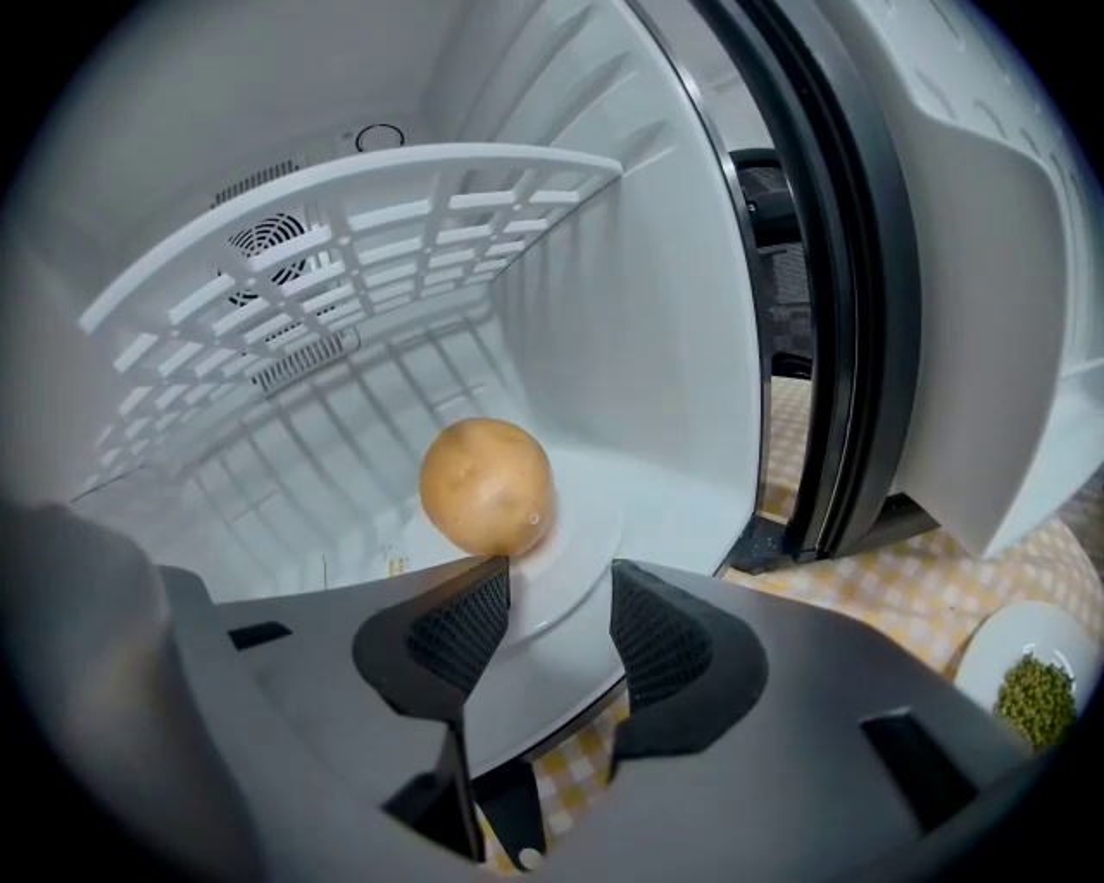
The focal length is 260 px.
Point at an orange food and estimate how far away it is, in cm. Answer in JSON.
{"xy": [489, 495], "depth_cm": 11.0}
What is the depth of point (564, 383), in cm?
19.8
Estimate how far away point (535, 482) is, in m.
0.117
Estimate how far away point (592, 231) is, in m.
0.112
